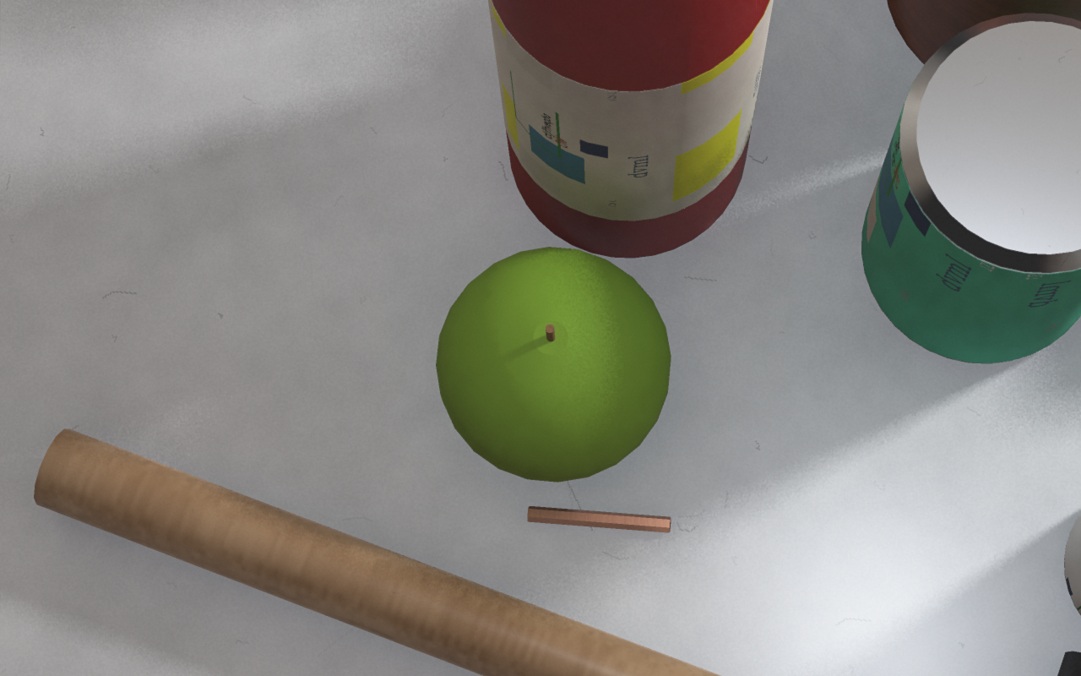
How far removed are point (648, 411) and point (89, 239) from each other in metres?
0.193

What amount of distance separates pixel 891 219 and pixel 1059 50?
68 mm

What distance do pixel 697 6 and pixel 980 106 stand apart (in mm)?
113

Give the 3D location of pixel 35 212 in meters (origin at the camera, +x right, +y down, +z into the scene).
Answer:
(-0.161, -0.040, 0.746)

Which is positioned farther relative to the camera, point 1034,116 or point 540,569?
point 540,569

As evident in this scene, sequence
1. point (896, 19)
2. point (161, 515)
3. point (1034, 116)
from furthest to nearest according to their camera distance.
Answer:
point (896, 19)
point (161, 515)
point (1034, 116)

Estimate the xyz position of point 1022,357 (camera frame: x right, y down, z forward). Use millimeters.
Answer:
(149, 6, 725)

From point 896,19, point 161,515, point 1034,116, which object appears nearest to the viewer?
point 1034,116

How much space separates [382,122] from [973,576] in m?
0.234

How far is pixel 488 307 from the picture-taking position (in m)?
0.673

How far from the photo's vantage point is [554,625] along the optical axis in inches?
26.99

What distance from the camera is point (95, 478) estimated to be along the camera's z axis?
0.698 m

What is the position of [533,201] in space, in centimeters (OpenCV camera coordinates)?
(-0.2, -4.2, 72.7)

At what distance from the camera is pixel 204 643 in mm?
711

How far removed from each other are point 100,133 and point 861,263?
24.7 centimetres

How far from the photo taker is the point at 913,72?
2.458ft

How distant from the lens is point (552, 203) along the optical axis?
2.320 feet

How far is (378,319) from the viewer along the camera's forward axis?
73.4 centimetres

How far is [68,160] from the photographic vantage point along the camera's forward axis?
2.462 feet

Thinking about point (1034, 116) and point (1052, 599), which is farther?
point (1052, 599)

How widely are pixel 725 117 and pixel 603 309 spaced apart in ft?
0.226

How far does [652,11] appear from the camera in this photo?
0.550 metres
